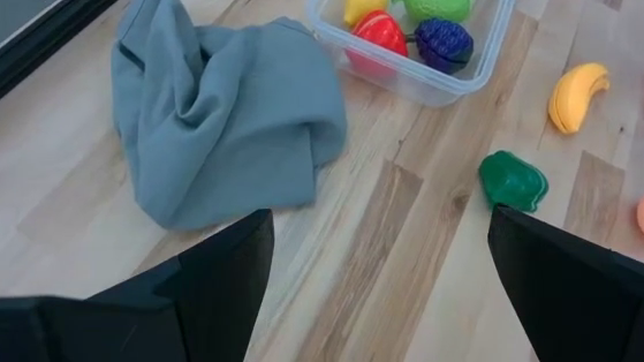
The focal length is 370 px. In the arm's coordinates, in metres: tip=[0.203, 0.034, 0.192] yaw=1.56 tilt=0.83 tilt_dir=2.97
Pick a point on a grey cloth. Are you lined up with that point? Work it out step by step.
Grey cloth: pixel (229, 113)
Going straight down, the gripper lands at: (316, 301)
Offset right in the image ≈ -0.075 m
Offset up in the image ≈ 0.129 m
Image right, in the arm's axes = (cos(yaw), sin(yaw)) = (cos(1.56), sin(1.56)) = (0.011, 1.000)
Image up, in the arm's axes = (-sin(yaw), cos(yaw)) = (-1.000, 0.011)
Move = offset right · image right + offset up · image up = -0.075 · (0.011, 1.000) + 0.129 · (-1.000, 0.011) = (-0.130, -0.074) m
Goal = tip + move = (0.203, 0.034) + (-0.130, -0.074) = (0.073, -0.040) m
Distance to move = √((-0.130)² + (-0.074)²) = 0.150 m
Lined up (within 0.02 m)? 0.150 ≥ 0.02, so no
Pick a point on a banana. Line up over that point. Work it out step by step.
Banana: pixel (585, 80)
Going straight down, the gripper lands at: (316, 301)
Offset right in the image ≈ 0.263 m
Offset up in the image ≈ 0.206 m
Image right, in the arm's axes = (cos(yaw), sin(yaw)) = (cos(1.56), sin(1.56)) = (0.011, 1.000)
Image up, in the arm's axes = (-sin(yaw), cos(yaw)) = (-1.000, 0.011)
Move = offset right · image right + offset up · image up = 0.263 · (0.011, 1.000) + 0.206 · (-1.000, 0.011) = (-0.203, 0.265) m
Goal = tip + move = (0.203, 0.034) + (-0.203, 0.265) = (0.000, 0.299) m
Distance to move = √((-0.203)² + 0.265²) = 0.334 m
Lined up to begin with (within 0.02 m)? 0.334 ≥ 0.02, so no
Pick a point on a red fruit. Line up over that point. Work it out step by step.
Red fruit: pixel (378, 29)
Going straight down, the gripper lands at: (316, 301)
Offset right in the image ≈ 0.045 m
Offset up in the image ≈ 0.224 m
Image right, in the arm's axes = (cos(yaw), sin(yaw)) = (cos(1.56), sin(1.56)) = (0.011, 1.000)
Image up, in the arm's axes = (-sin(yaw), cos(yaw)) = (-1.000, 0.011)
Move = offset right · image right + offset up · image up = 0.045 · (0.011, 1.000) + 0.224 · (-1.000, 0.011) = (-0.224, 0.047) m
Goal = tip + move = (0.203, 0.034) + (-0.224, 0.047) = (-0.021, 0.081) m
Distance to move = √((-0.224)² + 0.047²) = 0.229 m
Lined up to begin with (within 0.02 m)? 0.229 ≥ 0.02, so no
